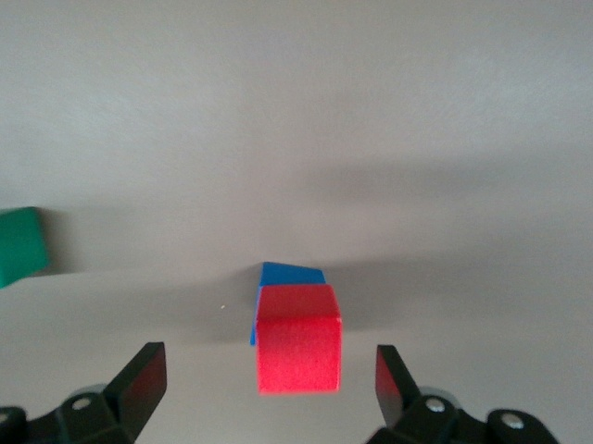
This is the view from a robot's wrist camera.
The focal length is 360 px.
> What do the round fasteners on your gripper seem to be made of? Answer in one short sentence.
They seem to be made of metal.
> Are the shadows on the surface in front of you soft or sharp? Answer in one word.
Soft
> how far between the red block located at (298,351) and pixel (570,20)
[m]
About 0.298 m
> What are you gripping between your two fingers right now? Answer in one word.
Nothing
